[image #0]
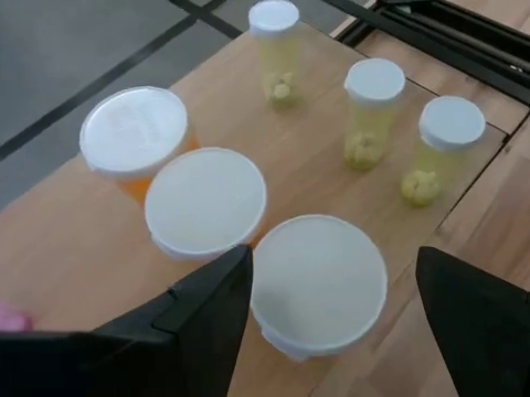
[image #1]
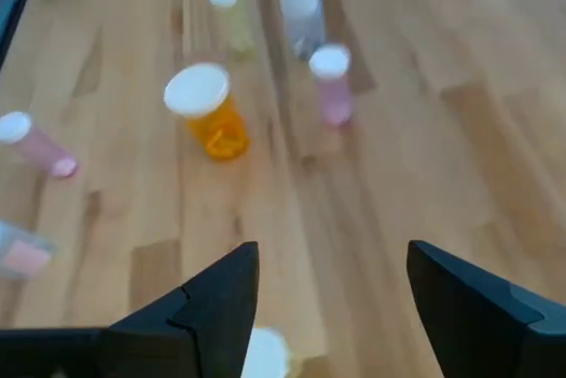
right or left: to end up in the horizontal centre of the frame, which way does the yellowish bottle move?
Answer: right
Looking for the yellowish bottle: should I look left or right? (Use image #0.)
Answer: right
